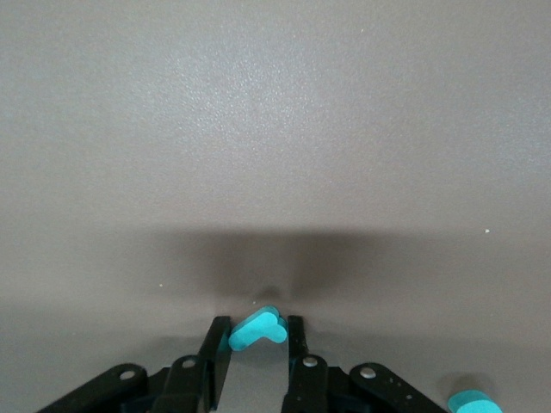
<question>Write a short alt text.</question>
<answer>A black robot gripper with a small teal object between its fingers, over a plain grey surface.</answer>
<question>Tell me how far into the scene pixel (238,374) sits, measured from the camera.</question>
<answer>About 16cm.</answer>
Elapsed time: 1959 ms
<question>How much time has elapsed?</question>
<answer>The elapsed time is 1959 ms.</answer>
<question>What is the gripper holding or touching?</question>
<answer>A small teal object with rounded ends.</answer>
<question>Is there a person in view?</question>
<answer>No, nobody is visible.</answer>
